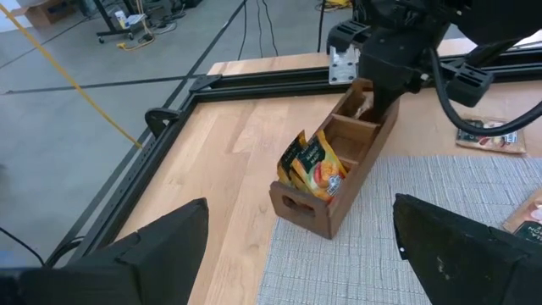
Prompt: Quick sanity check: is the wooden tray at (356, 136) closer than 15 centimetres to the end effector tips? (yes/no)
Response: No

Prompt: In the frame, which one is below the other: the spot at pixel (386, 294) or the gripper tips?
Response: The spot at pixel (386, 294)

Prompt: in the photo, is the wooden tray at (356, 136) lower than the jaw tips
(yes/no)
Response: No

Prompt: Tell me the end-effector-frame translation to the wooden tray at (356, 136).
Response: 10.9 centimetres right, 5.4 centimetres down, 28.4 centimetres forward

